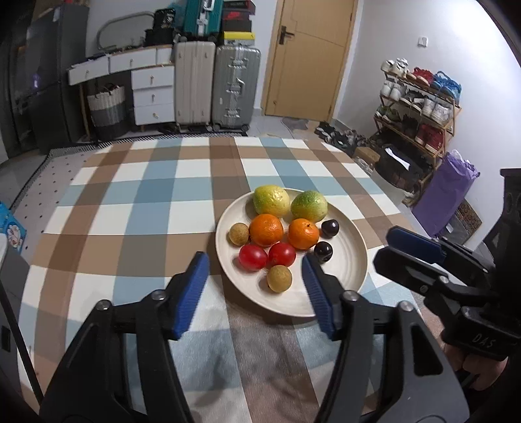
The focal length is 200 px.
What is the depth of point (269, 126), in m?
1.897
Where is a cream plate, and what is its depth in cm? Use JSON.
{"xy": [355, 260], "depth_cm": 24.0}
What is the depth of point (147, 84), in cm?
120.1
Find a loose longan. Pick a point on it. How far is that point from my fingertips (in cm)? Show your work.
Where the fingertips would meet: at (254, 255), depth ≈ 13.1 cm
Loose longan: at (279, 278), depth ≈ 19.3 cm
Forward = object depth - fingertip depth = 19.3 - 13.1 = 6.2 cm
Right of the fingertips ≈ 2.5 cm
Down from the fingertips ≈ 4.2 cm
Total distance = √(forward² + right² + down²) = √(6.2² + 2.5² + 4.2²) = 7.9 cm
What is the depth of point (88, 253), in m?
0.196
